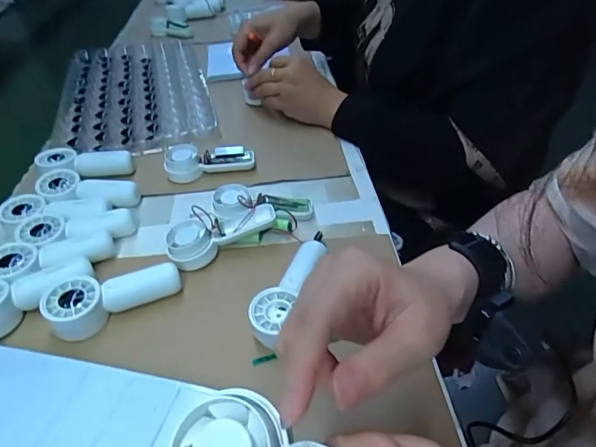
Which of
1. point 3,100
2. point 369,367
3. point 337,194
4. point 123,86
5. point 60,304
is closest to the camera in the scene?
point 369,367

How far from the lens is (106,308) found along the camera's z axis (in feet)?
1.22

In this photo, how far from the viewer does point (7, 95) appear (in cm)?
113.5

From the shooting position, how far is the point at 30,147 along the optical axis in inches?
44.49

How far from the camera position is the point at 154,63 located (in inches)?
31.62

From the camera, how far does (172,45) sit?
2.862 ft

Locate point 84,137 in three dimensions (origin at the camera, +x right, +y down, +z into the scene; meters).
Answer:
(-0.301, -0.121, 0.606)

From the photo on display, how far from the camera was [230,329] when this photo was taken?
1.387 ft

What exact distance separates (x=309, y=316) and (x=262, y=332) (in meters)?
0.16

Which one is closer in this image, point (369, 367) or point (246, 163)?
point (369, 367)

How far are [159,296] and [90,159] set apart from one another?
0.24 metres

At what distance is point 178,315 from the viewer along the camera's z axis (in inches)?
16.10

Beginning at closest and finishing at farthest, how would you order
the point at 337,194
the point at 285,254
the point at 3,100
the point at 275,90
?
the point at 285,254 → the point at 337,194 → the point at 275,90 → the point at 3,100

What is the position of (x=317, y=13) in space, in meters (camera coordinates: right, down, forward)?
(0.030, -0.331, 0.676)

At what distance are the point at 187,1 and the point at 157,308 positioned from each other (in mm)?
866

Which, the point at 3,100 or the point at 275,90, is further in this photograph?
the point at 3,100

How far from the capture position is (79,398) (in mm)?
308

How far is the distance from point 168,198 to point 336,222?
0.666ft

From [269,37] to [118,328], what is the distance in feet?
1.55

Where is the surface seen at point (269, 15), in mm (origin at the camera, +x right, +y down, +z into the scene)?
(-43, -315, 650)

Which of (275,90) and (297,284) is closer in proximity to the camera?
(297,284)

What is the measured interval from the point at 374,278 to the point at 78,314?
267mm

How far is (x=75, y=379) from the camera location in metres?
0.32
